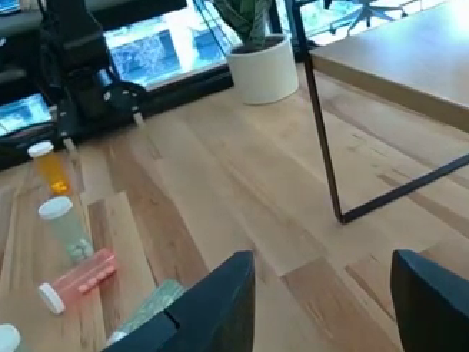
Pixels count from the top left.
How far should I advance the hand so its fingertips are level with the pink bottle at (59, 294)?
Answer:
217 millimetres.
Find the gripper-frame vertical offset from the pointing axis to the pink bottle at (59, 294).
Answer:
Down by 149 millimetres.
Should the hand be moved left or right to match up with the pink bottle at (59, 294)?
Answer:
Left.
